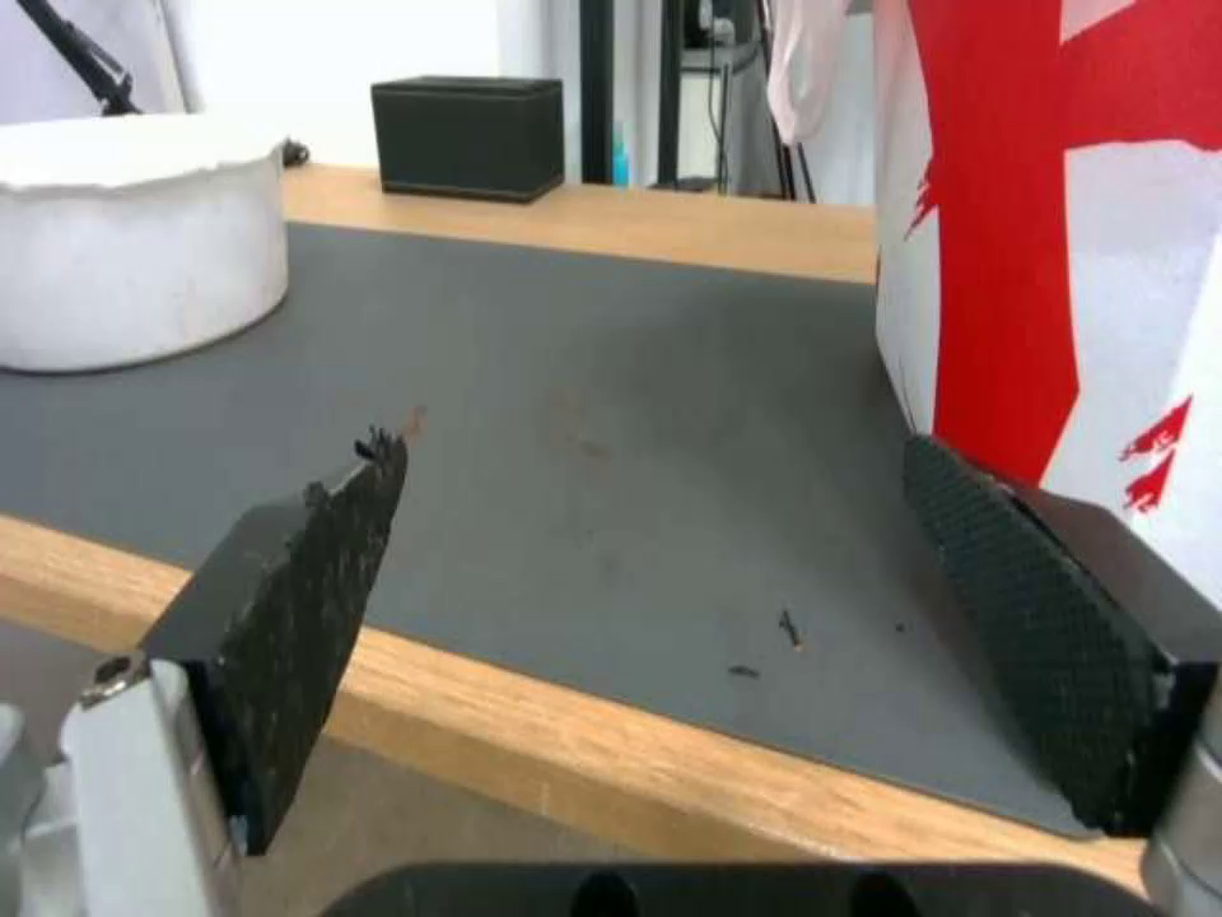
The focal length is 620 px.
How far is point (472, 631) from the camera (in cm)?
24.0
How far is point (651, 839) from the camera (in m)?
0.200
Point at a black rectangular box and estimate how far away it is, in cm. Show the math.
Position in the image: (456, 135)
Opposite edges: (377, 137), (563, 141)
Apparent size = sqrt((563 - 377)^2 + (141 - 137)^2) = 186 px
True size: about 22.5 cm
Depth = focal length * true size / apparent size = 620 * 22.5 / 186 = 75.0 cm
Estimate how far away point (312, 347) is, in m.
0.428
